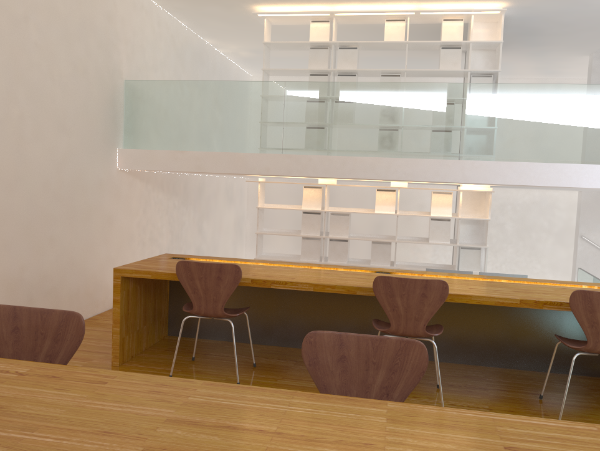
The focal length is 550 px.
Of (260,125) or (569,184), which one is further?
(260,125)

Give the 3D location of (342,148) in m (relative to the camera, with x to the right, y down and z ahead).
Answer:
(0.45, -0.80, 5.75)

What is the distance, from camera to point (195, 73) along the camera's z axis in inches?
324

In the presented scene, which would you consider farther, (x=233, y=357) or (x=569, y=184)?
(x=569, y=184)

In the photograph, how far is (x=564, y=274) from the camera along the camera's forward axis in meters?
10.4

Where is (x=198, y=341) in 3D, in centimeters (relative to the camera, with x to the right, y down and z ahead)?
(-73, 83, 396)

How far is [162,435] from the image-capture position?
1185 mm

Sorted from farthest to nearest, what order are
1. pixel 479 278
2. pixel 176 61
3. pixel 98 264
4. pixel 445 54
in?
pixel 176 61 → pixel 445 54 → pixel 98 264 → pixel 479 278

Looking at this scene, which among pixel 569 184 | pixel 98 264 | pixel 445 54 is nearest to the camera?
pixel 569 184

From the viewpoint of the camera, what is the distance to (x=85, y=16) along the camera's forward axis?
17.5ft

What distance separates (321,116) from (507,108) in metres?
1.84

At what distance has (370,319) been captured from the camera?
3798 millimetres

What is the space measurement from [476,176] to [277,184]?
6227 millimetres

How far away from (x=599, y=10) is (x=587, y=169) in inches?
94.0

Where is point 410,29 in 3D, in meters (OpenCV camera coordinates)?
(1.49, -2.64, 7.44)

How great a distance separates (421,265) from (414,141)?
6.68 feet

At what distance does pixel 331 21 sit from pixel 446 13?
4.65ft

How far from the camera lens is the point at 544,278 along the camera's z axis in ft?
34.3

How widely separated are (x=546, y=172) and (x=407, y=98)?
4.98 feet

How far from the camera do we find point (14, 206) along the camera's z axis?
4491 mm

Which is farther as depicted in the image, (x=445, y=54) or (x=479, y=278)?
(x=445, y=54)

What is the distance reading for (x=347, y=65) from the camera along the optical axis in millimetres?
6822

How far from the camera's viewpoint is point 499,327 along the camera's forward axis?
3651 millimetres
